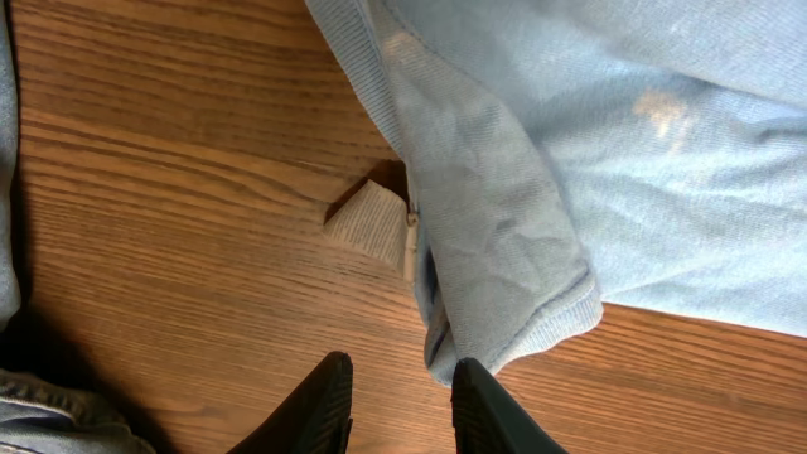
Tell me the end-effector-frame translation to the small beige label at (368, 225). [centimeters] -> 1.3 centimeters left, 0.3 centimeters up and 7.2 centimeters forward.
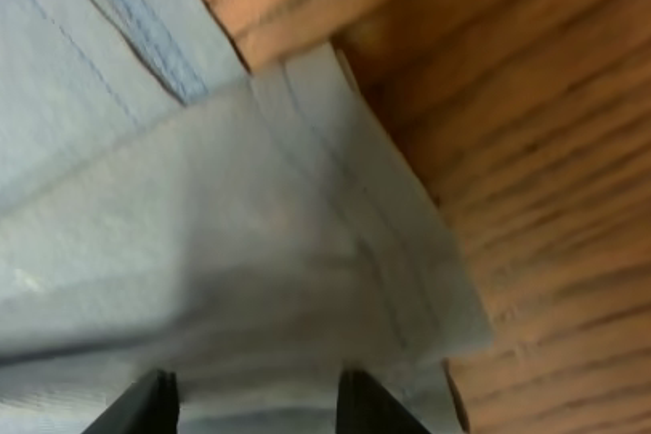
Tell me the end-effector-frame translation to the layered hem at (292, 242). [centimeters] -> 0.8 centimeters right, 1.9 centimeters up and 2.5 centimeters forward.
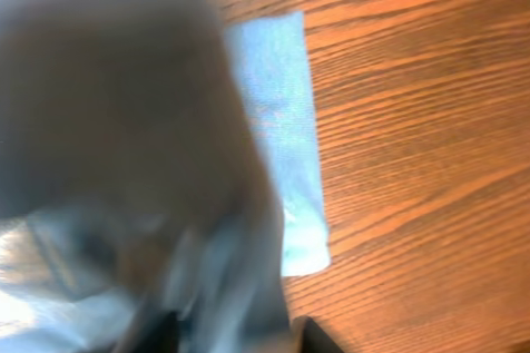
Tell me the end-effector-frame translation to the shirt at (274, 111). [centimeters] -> 1.9 centimeters right, 2.8 centimeters up and 13.5 centimeters forward.
